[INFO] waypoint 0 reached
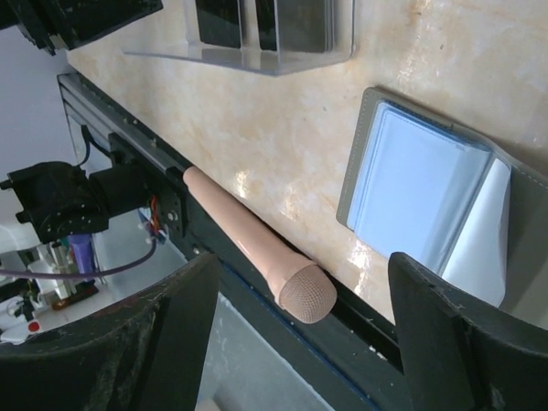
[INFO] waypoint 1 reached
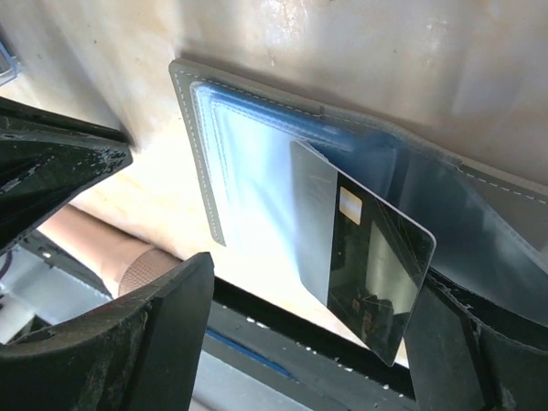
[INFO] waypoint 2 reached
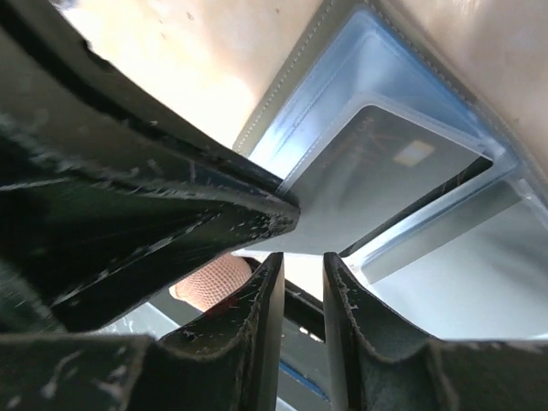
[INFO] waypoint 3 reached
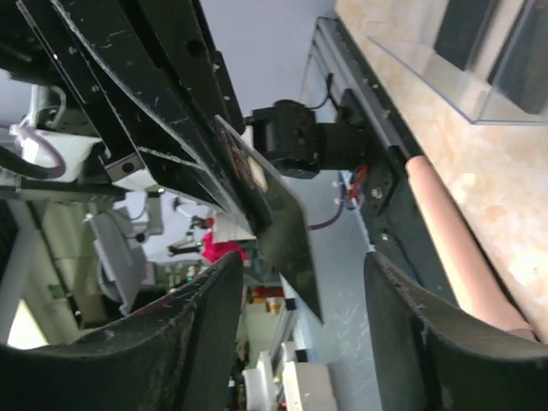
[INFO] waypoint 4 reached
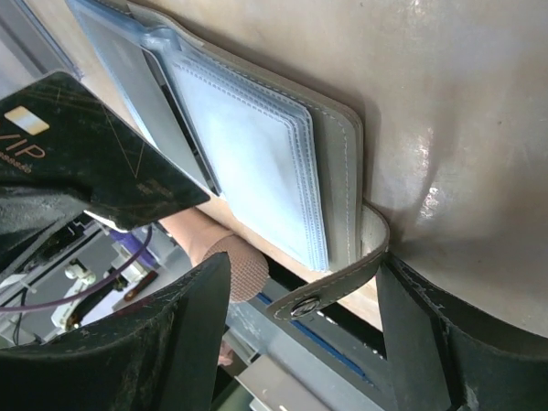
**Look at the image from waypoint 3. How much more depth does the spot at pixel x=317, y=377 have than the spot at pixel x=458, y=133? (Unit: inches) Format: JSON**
{"answer_in": 12.5}

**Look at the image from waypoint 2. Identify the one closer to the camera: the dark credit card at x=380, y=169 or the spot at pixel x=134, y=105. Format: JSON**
{"answer": "spot at pixel x=134, y=105"}

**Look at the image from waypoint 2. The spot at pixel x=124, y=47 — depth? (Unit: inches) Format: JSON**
{"answer_in": 8.4}

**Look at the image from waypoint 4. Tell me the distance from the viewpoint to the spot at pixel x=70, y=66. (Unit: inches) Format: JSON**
{"answer_in": 11.4}

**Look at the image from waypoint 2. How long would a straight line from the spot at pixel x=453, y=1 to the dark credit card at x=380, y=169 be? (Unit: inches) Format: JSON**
{"answer_in": 2.4}

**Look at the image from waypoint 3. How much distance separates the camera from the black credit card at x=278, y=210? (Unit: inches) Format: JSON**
{"answer_in": 5.8}

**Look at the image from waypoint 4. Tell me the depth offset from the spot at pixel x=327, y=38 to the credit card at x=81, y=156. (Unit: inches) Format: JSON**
{"answer_in": 3.2}

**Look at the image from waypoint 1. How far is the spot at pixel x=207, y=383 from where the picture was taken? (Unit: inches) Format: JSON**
{"answer_in": 19.4}

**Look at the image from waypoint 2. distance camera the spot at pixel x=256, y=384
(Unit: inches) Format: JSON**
{"answer_in": 3.4}

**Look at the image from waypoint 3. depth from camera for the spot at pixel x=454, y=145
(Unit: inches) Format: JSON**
{"answer_in": 13.7}

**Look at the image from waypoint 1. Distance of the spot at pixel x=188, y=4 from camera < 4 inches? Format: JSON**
{"answer": false}

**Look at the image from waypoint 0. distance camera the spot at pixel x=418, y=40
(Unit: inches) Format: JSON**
{"answer_in": 8.0}

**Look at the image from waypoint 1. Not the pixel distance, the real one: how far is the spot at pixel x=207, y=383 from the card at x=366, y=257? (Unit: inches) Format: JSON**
{"answer_in": 17.0}

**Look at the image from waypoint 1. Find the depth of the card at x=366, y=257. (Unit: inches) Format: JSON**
{"answer_in": 4.9}

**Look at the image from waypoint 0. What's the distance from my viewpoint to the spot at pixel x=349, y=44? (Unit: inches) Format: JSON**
{"answer_in": 9.3}

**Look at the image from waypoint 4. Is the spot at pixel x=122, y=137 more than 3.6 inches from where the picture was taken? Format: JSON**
{"answer": true}

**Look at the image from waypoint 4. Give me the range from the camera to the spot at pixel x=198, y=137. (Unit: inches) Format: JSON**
{"answer_in": 6.7}

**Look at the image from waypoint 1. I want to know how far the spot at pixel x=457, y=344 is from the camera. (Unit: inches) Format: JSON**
{"answer_in": 3.3}

